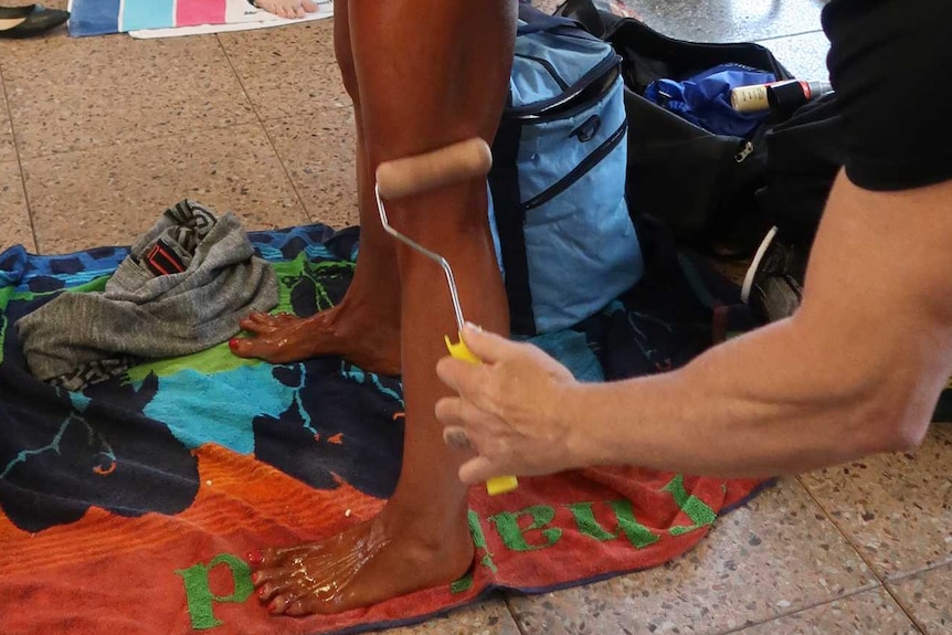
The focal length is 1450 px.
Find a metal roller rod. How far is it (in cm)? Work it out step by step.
Position in the image: (425, 253)
Endpoints: (373, 187), (465, 323)
Apparent size = √((465 − 373)² + (323 − 187)²) = 164 px
Real size ≈ 14.5 cm
Depth = focal length × real size / apparent size = 1450 × 14.5 / 164 = 128.2 cm
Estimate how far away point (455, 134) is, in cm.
129.4
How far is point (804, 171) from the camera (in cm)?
181.6
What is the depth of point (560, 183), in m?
1.81
